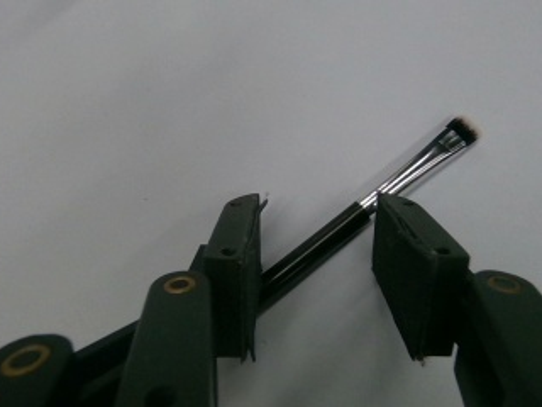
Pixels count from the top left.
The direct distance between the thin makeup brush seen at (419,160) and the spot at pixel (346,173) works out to twenty-four millimetres.
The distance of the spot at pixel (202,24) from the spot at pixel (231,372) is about one hundred twenty-two millimetres.
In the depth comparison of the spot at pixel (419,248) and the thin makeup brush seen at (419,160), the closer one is the spot at pixel (419,248).
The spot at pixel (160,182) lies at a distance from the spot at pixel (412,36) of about one hundred four millimetres.
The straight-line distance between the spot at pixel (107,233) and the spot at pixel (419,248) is ninety-three millimetres.
